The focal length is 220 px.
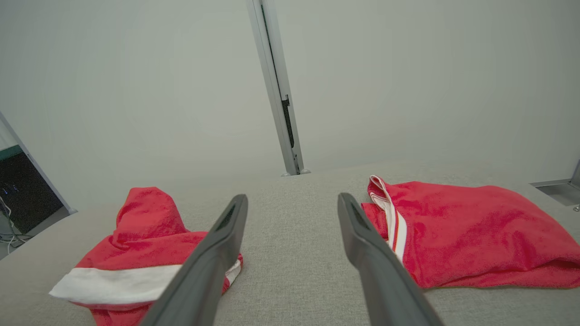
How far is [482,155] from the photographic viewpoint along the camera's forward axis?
2.373 ft

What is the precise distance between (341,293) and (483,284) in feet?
0.441

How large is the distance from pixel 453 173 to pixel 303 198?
0.276 m

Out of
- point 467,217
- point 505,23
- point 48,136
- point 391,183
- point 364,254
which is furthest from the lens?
point 48,136

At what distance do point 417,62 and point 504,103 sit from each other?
0.301 m

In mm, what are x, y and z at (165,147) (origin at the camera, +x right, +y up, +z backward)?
(-439, 121, -791)

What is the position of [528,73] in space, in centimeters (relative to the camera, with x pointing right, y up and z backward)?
(68.4, 30.9, -59.2)

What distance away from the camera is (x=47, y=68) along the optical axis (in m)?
0.679

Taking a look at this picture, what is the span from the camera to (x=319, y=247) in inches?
11.12

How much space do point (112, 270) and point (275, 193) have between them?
0.272m

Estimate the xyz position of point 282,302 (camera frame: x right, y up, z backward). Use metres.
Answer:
(-0.006, -0.127, -0.232)

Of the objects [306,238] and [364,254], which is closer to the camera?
[364,254]

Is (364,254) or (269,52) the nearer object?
(364,254)

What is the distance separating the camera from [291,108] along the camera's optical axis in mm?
712

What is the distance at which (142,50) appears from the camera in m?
0.650

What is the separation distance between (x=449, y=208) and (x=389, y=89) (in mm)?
512

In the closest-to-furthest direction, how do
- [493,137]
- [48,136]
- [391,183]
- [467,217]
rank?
[467,217], [391,183], [493,137], [48,136]

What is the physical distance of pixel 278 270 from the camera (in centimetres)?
26.6

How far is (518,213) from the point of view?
241mm

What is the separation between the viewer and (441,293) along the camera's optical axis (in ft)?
0.683

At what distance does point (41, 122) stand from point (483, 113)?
1.494 metres

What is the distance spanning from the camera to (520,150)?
0.700 metres

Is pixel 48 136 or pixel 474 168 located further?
pixel 48 136
